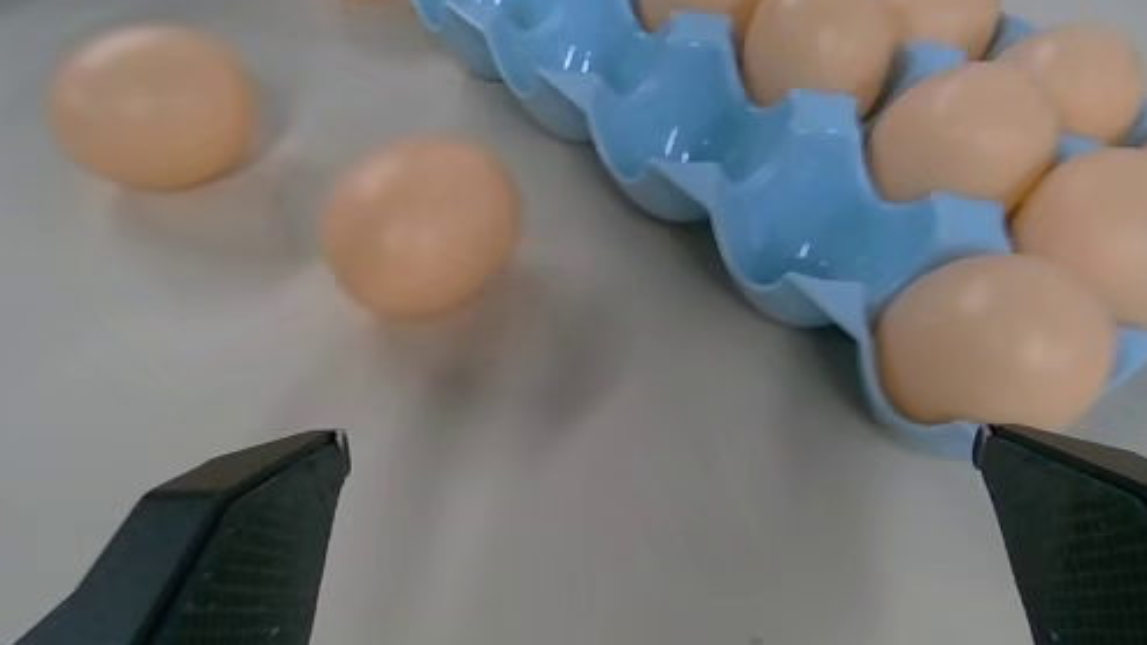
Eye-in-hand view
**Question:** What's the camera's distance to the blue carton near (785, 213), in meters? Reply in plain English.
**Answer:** From the lens, the blue carton near (785, 213) is about 0.23 m away.

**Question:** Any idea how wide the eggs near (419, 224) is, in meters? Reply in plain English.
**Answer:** From the image, the width of the eggs near (419, 224) is estimated at 0.05 m.

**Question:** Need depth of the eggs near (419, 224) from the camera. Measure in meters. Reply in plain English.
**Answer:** The distance between the lens and the eggs near (419, 224) is 0.20 m.

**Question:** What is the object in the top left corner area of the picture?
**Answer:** A brown egg

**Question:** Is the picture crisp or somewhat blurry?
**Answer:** Somewhat blurry

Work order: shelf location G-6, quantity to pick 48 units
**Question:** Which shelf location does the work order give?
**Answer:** G-6

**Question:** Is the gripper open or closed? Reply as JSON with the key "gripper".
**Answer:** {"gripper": "open"}

